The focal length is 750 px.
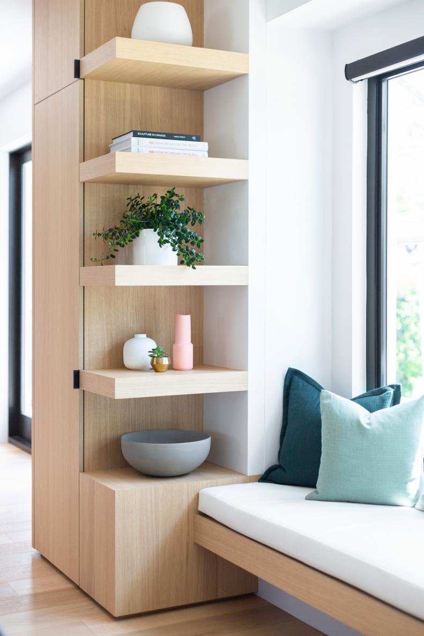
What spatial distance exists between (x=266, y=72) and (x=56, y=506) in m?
1.94

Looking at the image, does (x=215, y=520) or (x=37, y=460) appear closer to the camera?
(x=215, y=520)

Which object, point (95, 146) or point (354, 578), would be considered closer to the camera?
point (354, 578)

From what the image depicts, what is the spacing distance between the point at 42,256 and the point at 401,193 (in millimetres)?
1525

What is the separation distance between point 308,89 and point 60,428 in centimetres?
170

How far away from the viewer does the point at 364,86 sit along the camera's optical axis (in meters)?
2.94

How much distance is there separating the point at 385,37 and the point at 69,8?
1.24 metres

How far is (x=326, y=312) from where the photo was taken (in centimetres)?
305

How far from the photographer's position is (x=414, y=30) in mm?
2686

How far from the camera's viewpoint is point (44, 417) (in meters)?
3.25

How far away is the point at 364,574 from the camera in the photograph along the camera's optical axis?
6.36 feet

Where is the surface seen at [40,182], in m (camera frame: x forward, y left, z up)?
(3.27, 0.75, 0.59)

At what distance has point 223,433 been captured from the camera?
9.86 feet

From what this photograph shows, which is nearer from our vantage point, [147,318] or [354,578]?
[354,578]

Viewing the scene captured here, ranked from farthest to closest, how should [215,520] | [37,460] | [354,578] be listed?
[37,460], [215,520], [354,578]

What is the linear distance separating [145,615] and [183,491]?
1.50 feet

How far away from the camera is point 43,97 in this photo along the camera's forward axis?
3.28m

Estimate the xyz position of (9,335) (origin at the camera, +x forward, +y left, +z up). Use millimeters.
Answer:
(6008, 1618, -137)

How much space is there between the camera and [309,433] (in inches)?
108

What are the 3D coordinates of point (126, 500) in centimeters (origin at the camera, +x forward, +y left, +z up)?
(261, 30, -64)

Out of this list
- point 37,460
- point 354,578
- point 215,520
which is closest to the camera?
point 354,578

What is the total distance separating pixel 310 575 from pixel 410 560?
35 centimetres

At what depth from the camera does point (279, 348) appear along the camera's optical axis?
9.61ft
